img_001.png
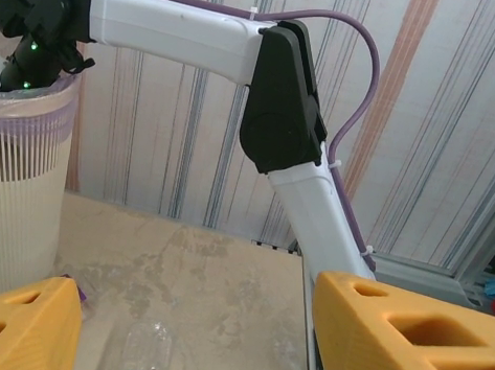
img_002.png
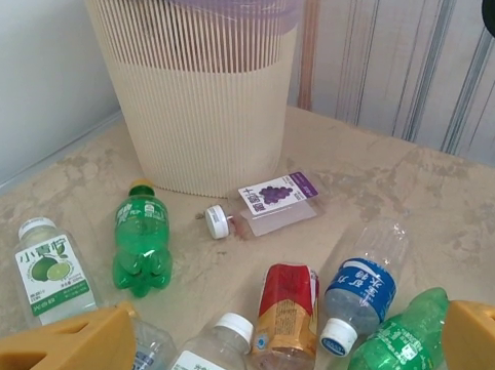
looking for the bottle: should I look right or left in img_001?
left

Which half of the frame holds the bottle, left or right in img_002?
right

